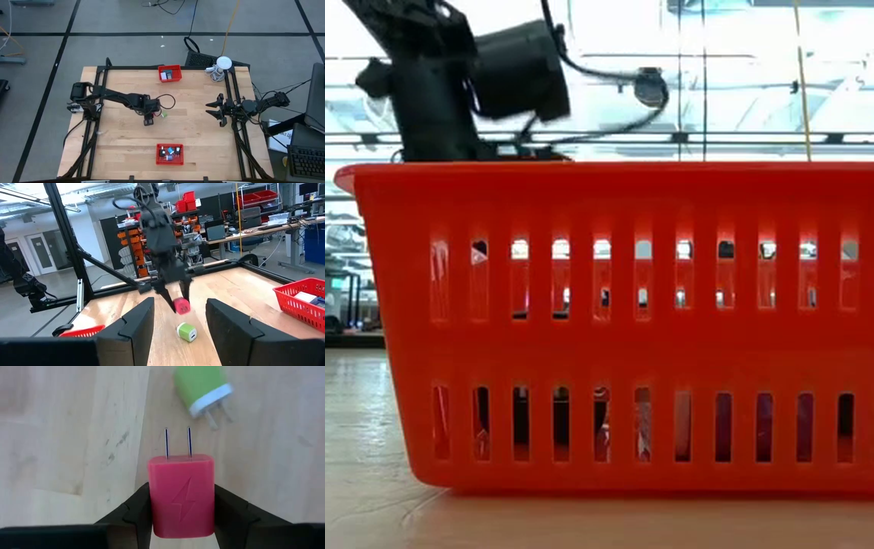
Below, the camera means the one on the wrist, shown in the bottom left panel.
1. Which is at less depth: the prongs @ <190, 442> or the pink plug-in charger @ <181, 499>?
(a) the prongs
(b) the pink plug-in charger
b
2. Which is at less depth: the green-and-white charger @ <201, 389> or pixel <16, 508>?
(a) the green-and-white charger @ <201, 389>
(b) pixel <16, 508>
a
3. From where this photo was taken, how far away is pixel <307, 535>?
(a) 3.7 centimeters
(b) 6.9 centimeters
a
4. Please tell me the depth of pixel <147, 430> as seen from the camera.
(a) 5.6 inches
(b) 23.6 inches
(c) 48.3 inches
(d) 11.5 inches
a
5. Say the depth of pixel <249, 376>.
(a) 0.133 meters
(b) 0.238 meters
a
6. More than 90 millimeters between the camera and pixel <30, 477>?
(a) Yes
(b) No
a
